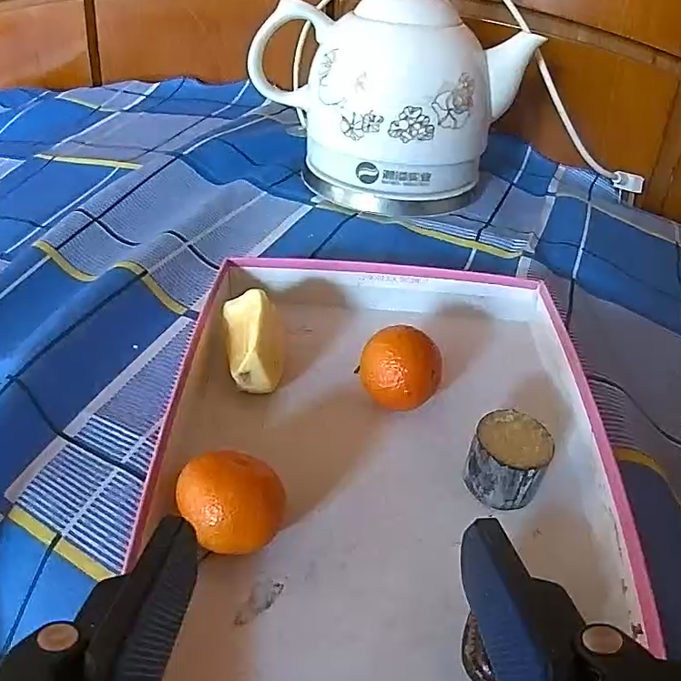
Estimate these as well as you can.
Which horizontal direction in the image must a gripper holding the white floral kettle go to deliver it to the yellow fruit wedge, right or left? left
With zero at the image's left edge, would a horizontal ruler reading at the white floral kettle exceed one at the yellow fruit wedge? yes
